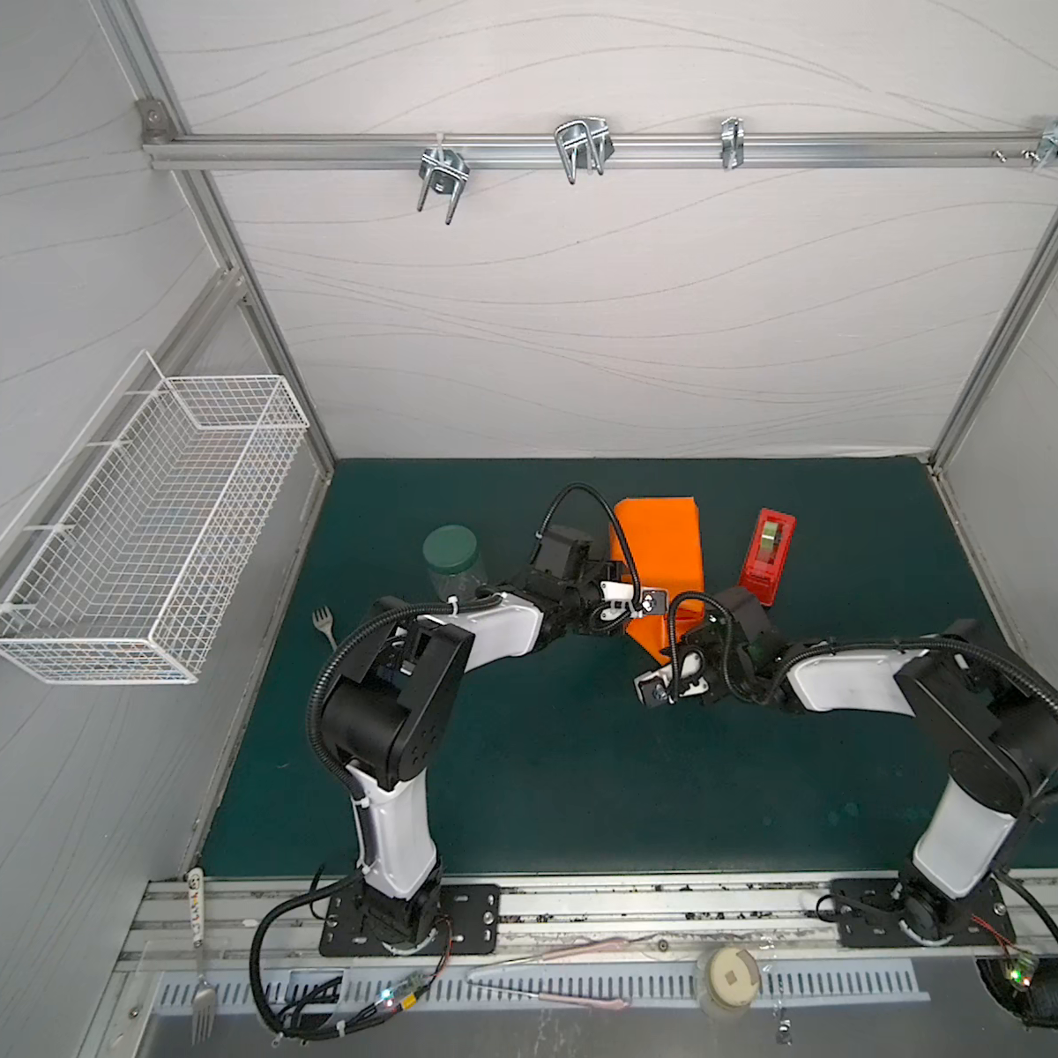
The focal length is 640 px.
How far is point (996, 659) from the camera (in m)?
0.485
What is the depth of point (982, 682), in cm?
55.3
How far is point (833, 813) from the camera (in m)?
0.832
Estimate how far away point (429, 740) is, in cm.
52.2
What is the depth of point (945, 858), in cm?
62.0
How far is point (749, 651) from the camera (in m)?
0.759
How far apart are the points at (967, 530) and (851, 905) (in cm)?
73.2
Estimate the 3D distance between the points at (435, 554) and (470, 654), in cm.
45.3
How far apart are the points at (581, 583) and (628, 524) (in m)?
0.243
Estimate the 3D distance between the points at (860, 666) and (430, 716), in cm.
38.9
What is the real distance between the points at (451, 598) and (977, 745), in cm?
44.0
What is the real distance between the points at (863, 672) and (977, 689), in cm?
9.1
